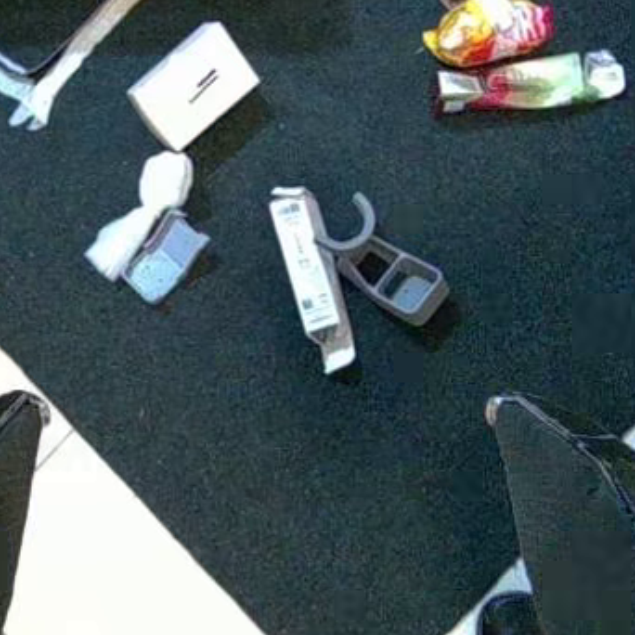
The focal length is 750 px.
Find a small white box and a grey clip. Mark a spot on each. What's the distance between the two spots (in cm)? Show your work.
Small white box: pixel (205, 77), depth ~ 67.9 cm
Grey clip: pixel (398, 281), depth ~ 64.7 cm
Offset in the image plane ~ 25.1 cm
Depth offset = 67.9 - 64.7 = 3.2 cm
Distance = sqrt(offset in the image plane**2 + depth offset**2) = sqrt(25.1**2 + 3.2**2) = 25.3 cm
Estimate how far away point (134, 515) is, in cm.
68.5
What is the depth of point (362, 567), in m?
0.635
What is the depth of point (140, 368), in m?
0.703
